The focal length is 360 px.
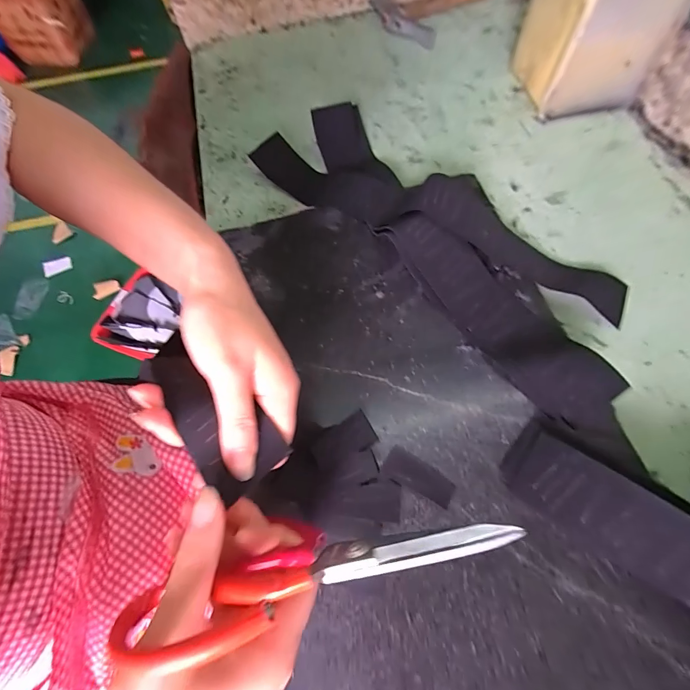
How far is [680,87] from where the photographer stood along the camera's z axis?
1.349 feet

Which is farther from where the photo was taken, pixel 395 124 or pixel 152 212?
pixel 395 124

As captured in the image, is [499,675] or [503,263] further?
[503,263]

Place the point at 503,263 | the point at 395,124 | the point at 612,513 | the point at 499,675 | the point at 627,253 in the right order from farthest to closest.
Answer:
the point at 395,124
the point at 627,253
the point at 503,263
the point at 612,513
the point at 499,675

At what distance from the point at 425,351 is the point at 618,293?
20.3cm

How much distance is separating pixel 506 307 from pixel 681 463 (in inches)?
6.80

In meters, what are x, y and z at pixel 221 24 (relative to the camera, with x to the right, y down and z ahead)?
(-0.194, -0.501, 0.562)

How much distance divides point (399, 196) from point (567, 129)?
10.49 inches

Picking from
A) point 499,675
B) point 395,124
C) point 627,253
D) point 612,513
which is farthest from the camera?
point 395,124

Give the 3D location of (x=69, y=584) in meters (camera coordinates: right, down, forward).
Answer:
(-0.219, 0.190, 0.268)

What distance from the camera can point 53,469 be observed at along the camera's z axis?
0.955ft

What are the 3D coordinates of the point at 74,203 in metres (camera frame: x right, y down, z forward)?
(-0.191, -0.099, 0.245)

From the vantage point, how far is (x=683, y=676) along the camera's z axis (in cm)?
20.6

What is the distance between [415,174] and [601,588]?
419 millimetres

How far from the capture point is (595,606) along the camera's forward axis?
0.729 ft

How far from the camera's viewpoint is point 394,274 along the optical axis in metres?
0.328

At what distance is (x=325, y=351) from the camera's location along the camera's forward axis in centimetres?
29.9

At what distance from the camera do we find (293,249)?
0.354m

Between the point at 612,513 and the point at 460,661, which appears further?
the point at 612,513

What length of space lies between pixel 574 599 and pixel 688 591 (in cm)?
6.2

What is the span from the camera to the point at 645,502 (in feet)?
0.739

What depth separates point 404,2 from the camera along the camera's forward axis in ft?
2.036

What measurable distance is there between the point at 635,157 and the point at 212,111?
528 millimetres
